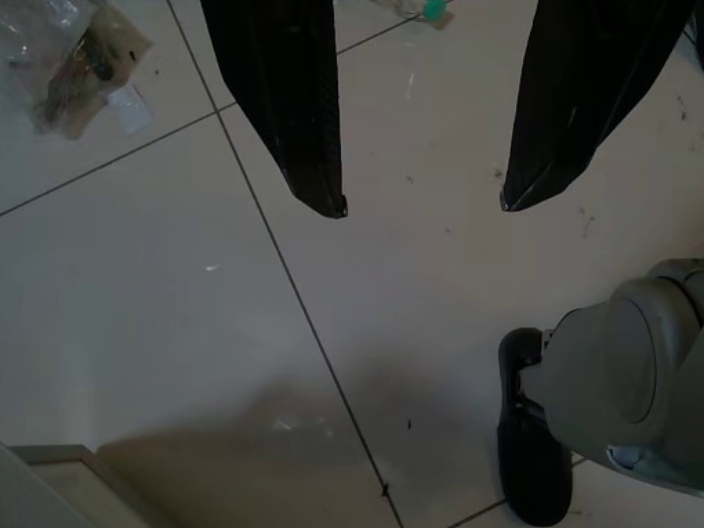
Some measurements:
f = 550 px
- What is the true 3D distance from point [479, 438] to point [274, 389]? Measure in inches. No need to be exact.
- It comes to 9 inches.
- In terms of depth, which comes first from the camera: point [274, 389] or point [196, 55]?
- I'd say point [274, 389].
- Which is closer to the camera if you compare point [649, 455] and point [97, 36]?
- Pretty sure it's point [649, 455].
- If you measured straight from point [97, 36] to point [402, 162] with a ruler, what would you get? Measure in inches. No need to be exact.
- ~16 inches
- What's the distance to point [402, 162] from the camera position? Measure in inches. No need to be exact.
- About 26 inches from the camera.
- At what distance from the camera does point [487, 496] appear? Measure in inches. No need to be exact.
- It's roughly 22 inches from the lens.
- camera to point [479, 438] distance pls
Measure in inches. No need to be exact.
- I'd estimate 23 inches.
